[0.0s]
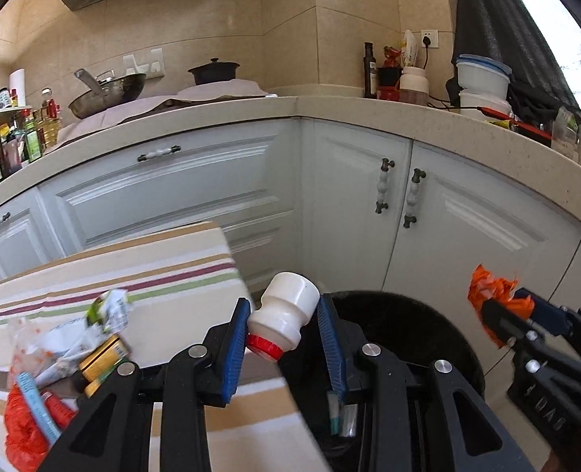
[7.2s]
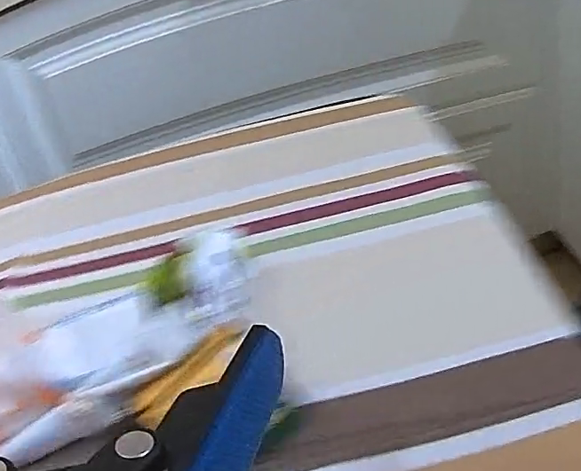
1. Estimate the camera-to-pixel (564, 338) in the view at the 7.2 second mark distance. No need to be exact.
19 cm
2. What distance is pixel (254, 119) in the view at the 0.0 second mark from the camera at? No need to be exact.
62 cm
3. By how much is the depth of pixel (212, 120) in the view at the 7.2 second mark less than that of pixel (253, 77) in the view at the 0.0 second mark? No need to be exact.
31 cm
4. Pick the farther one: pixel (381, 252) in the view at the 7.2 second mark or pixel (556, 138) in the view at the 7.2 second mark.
pixel (556, 138) in the view at the 7.2 second mark
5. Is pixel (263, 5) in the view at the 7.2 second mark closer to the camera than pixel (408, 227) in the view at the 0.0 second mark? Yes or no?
no
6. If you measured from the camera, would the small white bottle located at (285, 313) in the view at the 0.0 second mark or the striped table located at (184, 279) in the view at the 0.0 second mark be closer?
the small white bottle
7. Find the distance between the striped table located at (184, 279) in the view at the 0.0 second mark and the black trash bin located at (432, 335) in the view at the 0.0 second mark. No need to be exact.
34 cm
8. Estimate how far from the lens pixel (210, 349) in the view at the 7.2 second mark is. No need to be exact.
20 cm
